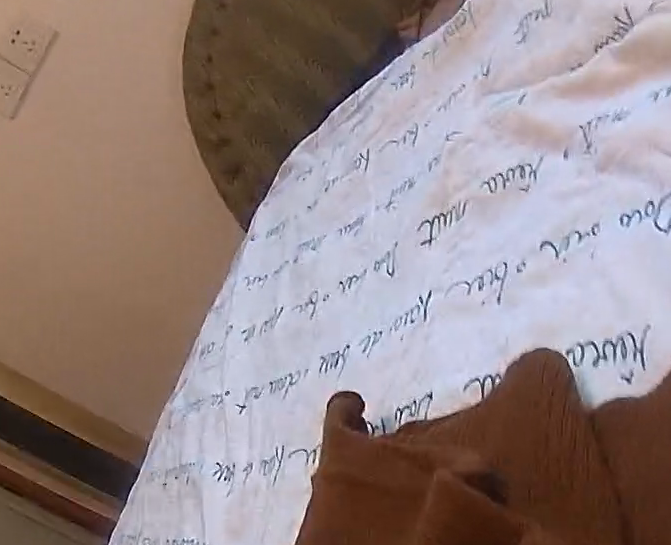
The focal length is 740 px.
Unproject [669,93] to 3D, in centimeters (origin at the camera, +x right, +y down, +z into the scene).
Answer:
(13.8, -8.1, 29.3)

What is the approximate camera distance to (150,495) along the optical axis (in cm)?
68.6

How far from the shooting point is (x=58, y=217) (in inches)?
50.58

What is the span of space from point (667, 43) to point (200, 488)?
0.45 m

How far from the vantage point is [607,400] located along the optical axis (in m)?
0.23

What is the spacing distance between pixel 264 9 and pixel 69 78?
357 millimetres

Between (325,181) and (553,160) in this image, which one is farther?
(325,181)

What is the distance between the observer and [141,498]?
71.3cm

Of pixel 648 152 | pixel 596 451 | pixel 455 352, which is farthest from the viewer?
pixel 455 352

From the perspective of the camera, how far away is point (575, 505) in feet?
0.65

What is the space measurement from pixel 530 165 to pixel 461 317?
92 millimetres

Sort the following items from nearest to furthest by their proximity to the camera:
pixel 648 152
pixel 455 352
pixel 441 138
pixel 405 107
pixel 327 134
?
pixel 648 152, pixel 455 352, pixel 441 138, pixel 405 107, pixel 327 134

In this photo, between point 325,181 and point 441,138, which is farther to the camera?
point 325,181

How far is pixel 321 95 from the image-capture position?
121.1cm

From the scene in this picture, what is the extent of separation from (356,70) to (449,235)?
83.6 cm

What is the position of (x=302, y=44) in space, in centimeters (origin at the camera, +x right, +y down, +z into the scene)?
(-6.5, -36.9, 118.2)

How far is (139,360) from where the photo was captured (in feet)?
4.45

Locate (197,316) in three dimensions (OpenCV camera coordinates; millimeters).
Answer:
(-252, 74, 1350)

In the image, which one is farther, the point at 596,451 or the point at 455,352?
the point at 455,352

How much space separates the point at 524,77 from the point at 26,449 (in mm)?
1077

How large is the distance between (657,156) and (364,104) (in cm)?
47.5

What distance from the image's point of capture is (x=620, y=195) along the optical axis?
0.30m

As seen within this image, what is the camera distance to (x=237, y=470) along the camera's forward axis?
20.96 inches
